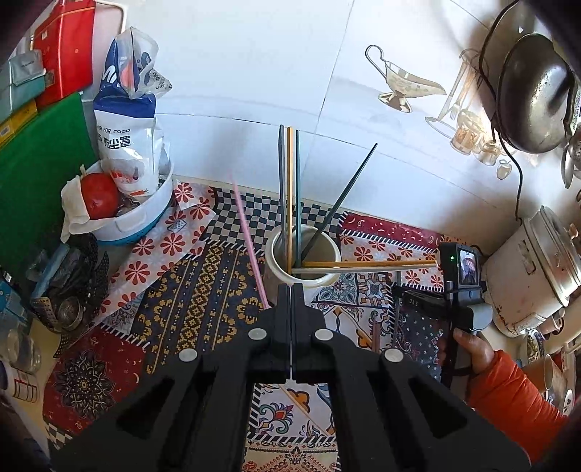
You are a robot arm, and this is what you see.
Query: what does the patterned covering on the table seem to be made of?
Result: it looks like it's made of fabric.
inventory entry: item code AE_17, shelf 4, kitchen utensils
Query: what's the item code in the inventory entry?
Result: the item code is AE_17.
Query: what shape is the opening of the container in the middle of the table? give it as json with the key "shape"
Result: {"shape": "round"}
Query: what is distance of the surface at (137, 374) to the camera
No need to be exact.
Result: 19 centimetres
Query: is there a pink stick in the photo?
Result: yes, there is
Query: The basin near (138, 222) and the surface at (405, 349): which is further from the camera?
Result: the surface at (405, 349)
